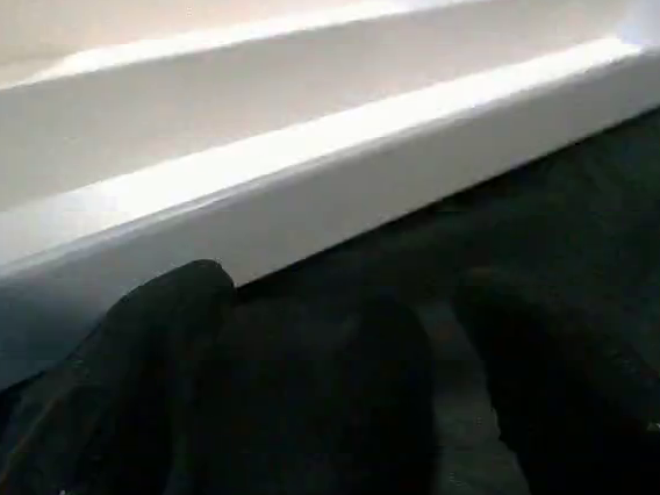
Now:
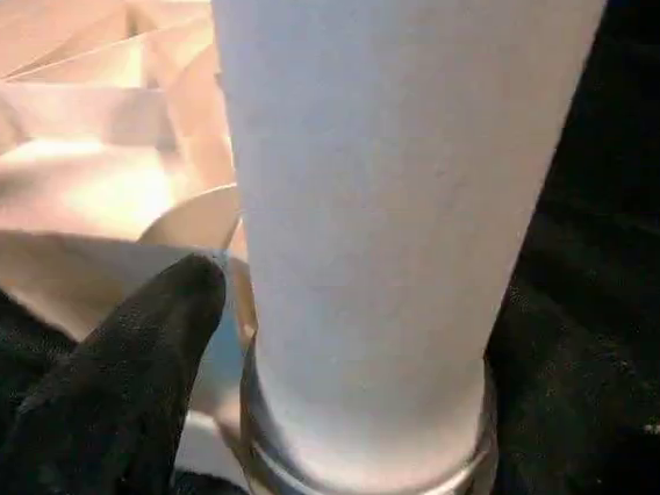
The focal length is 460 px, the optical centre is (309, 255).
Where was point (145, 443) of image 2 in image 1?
on the gripper
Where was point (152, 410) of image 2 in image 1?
on the gripper
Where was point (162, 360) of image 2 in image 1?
on the gripper
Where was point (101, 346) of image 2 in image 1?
on the gripper
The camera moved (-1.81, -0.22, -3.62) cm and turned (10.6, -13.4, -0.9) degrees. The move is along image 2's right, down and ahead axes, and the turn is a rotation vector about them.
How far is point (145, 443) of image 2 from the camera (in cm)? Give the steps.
Match in image 1: it moves with the camera, so can't triangulate
Depth ≈ 6.7 cm
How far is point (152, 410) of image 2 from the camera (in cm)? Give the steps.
Match in image 1: it moves with the camera, so can't triangulate
Depth ≈ 7.0 cm
